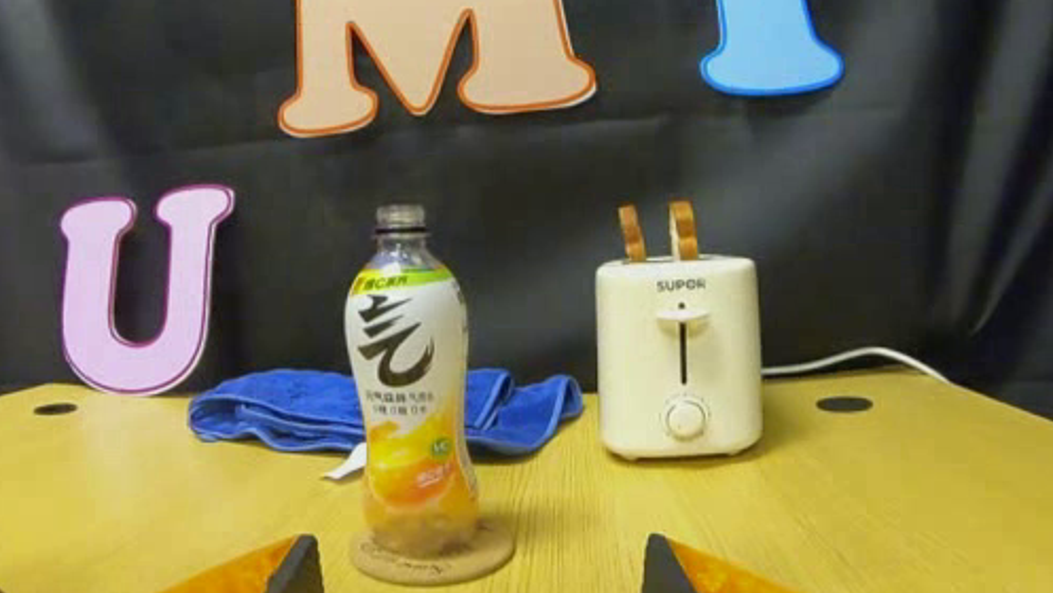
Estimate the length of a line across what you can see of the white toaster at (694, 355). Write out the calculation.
Actual size ~ 12.6 cm
Edge pixels: (598, 360), (759, 352)
Size in the image = sqrt((759 - 598)**2 + (360 - 352)**2) = 161 px
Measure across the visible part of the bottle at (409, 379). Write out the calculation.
Actual size ~ 5.6 cm
Edge pixels: (356, 383), (464, 376)
Size in the image = sqrt((464 - 356)**2 + (383 - 376)**2) = 108 px
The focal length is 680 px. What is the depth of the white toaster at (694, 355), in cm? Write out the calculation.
Distance from the camera = focal length * actual size / size in the image = 680 * 12.6 / 161 = 53.2 cm
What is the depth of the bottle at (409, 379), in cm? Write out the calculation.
Distance from the camera = focal length * actual size / size in the image = 680 * 5.6 / 108 = 35.3 cm
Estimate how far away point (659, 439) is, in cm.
49.0
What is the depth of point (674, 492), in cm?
42.8
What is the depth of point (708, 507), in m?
0.397
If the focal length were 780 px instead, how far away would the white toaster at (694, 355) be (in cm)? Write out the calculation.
Distance from the camera = focal length * actual size / size in the image = 780 * 12.6 / 161 = 61.0 cm
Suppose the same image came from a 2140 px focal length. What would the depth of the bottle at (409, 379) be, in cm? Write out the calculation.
Distance from the camera = focal length * actual size / size in the image = 2140 * 5.6 / 108 = 111.0 cm
